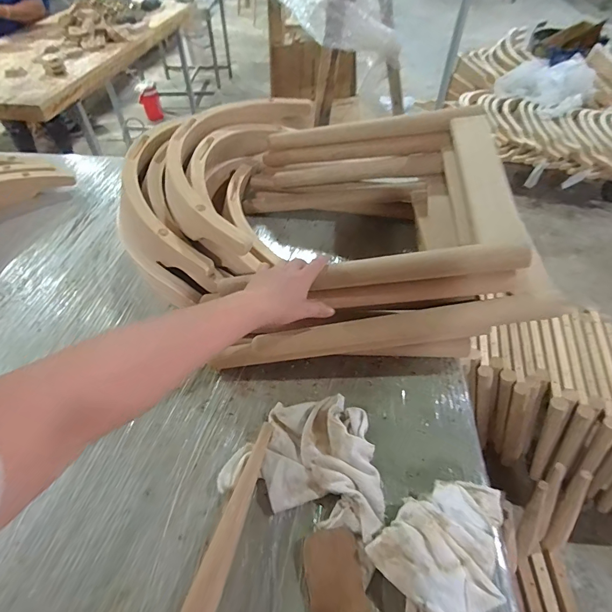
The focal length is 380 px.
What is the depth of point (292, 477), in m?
0.481
